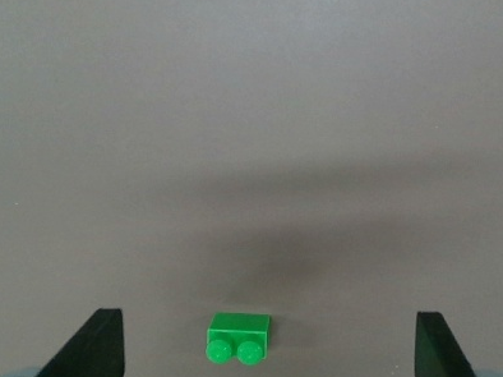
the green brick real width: 6.3 cm
